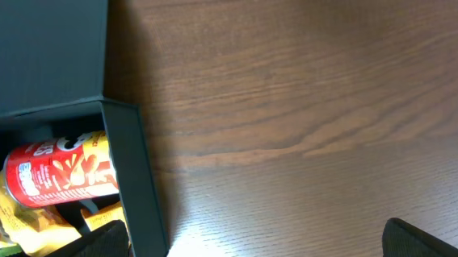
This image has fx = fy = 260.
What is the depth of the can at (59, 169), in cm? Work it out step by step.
Physical size: about 5.5 cm
Edges: (54, 139), (65, 201)
Size in pixels = sqrt((65 - 54)^2 + (201 - 139)^2) = 63 px
Depth = focal length * physical size / size in pixels = 260 * 5.5 / 63 = 22.7 cm
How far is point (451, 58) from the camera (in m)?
0.321
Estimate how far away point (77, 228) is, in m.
0.296
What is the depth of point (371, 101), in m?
0.318
